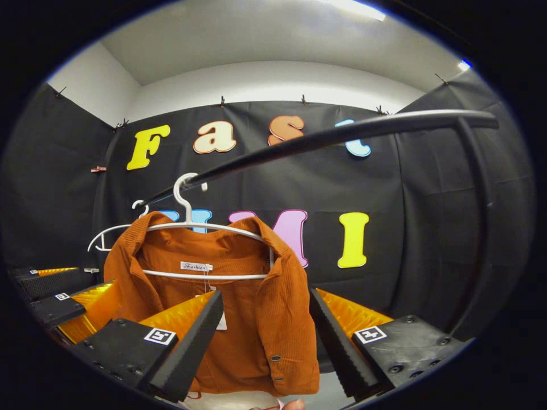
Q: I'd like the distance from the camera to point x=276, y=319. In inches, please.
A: 9.8 in
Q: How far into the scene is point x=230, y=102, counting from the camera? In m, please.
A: 1.041 m
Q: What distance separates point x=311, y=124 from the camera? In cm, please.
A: 95.1 cm
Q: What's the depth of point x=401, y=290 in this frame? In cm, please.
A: 71.4 cm
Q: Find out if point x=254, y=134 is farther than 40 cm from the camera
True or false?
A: true
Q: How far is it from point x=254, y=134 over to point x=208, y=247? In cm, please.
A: 80.6 cm
